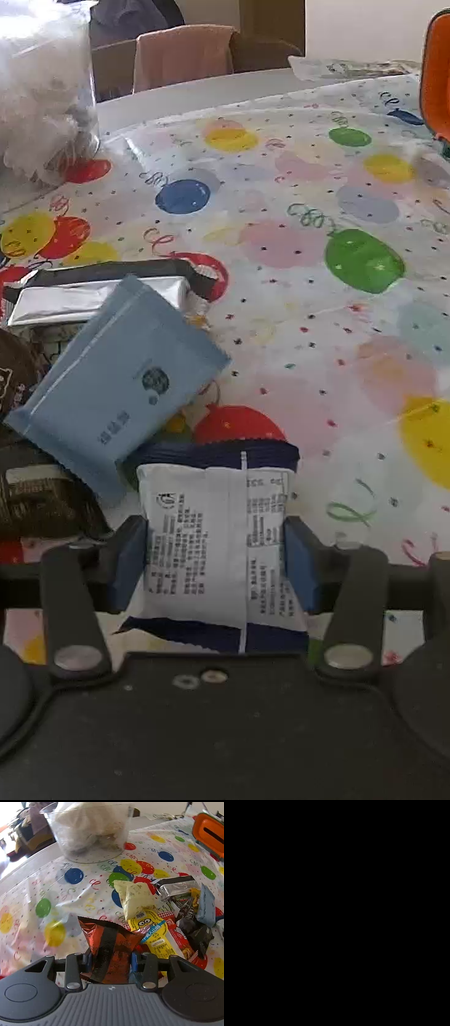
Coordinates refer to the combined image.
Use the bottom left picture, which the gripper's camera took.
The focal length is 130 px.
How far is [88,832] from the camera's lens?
9.41 inches

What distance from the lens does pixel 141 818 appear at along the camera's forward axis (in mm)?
465

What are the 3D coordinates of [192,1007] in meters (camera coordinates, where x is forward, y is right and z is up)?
(0.037, 0.036, -0.041)

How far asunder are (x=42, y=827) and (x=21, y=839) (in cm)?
32.5

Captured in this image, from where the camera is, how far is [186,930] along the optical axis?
0.593 feet

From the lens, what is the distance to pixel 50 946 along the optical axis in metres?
0.19

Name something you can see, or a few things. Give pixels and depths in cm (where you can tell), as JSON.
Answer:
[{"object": "balloon-print tablecloth", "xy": [78, 891], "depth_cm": 24.7}, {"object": "red-brown foil packet", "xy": [106, 938], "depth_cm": 12.6}, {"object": "silver packet", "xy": [175, 888], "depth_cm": 23.0}, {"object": "yellow cartoon packet", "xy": [153, 931], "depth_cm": 16.6}, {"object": "clear plastic tub", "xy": [92, 831]}, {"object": "pale yellow packet", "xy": [135, 898], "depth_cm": 18.3}]

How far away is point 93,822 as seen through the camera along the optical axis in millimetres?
201

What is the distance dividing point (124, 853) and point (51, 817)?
20.1 cm

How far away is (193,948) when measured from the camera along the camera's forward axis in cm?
16.7

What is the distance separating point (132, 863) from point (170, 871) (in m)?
0.09

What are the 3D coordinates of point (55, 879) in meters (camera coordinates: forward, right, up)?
(0.266, -0.128, 0.080)

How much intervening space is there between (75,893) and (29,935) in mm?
121

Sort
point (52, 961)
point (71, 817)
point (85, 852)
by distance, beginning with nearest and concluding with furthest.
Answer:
point (52, 961) < point (71, 817) < point (85, 852)

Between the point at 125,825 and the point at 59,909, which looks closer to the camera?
the point at 59,909

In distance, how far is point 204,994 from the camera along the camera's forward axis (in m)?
0.04

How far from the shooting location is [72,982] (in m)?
0.06

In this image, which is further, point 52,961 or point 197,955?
point 197,955
